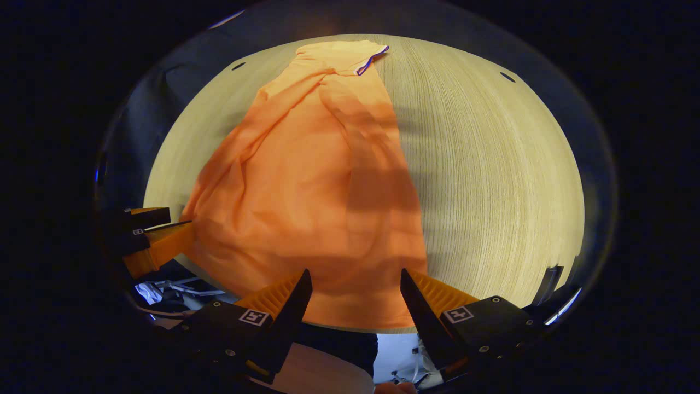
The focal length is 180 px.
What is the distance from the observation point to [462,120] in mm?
172

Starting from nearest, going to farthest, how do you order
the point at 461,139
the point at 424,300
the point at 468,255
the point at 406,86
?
1. the point at 424,300
2. the point at 468,255
3. the point at 461,139
4. the point at 406,86

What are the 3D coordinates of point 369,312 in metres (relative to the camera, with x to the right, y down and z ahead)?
(0.018, 0.125, 0.141)

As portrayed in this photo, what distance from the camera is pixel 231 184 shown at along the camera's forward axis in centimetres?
18.0

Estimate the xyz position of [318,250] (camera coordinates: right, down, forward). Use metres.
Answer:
(-0.030, 0.052, 0.156)

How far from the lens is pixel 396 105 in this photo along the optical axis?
0.19 m

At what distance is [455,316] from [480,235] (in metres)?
0.12

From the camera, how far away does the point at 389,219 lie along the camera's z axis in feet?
0.51

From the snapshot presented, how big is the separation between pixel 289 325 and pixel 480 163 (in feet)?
0.80

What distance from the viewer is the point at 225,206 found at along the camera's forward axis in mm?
175

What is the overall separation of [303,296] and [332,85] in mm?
276

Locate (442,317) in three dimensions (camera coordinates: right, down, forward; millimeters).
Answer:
(48, 68, 63)

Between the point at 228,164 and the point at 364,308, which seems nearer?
the point at 364,308

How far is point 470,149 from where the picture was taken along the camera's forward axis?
0.16 metres

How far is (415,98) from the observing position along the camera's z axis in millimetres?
189

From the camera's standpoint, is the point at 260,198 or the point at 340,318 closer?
the point at 340,318

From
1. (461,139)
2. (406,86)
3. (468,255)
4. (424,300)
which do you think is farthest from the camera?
(406,86)

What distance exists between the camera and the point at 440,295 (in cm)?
9.0

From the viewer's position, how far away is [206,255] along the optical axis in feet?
0.54

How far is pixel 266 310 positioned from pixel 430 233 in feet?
0.49

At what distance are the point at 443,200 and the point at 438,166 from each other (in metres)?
0.04

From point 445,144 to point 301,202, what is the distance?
0.17 m

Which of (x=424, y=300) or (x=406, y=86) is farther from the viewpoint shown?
(x=406, y=86)
